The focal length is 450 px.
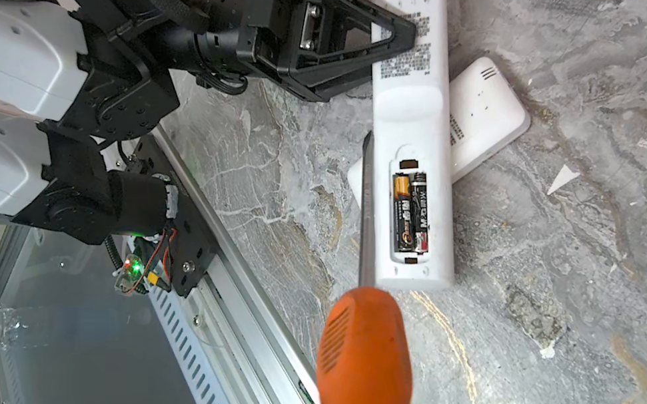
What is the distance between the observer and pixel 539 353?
25.2 cm

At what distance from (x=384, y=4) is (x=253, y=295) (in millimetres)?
257

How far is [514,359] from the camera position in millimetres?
261

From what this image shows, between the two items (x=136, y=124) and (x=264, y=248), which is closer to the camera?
(x=136, y=124)

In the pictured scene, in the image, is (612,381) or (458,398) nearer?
(612,381)

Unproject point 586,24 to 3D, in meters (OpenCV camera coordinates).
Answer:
(0.157, -0.099, 0.253)

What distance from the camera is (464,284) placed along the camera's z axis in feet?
0.94

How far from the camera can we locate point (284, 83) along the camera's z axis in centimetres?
31.0

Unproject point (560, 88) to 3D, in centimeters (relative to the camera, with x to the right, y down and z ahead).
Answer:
(14.4, -6.4, 25.9)

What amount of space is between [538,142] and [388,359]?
21.8 cm

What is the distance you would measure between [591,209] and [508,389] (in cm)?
11.0

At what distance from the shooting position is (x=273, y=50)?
0.29 m

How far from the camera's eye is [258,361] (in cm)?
39.9

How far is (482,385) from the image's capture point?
10.69 inches

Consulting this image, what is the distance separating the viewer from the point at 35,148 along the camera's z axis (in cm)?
36.5

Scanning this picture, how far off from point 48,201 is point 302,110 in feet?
0.72

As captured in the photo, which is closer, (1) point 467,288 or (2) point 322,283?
(1) point 467,288

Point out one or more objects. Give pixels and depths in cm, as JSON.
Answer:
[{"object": "orange-handled screwdriver", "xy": [366, 365], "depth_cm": 9.2}]
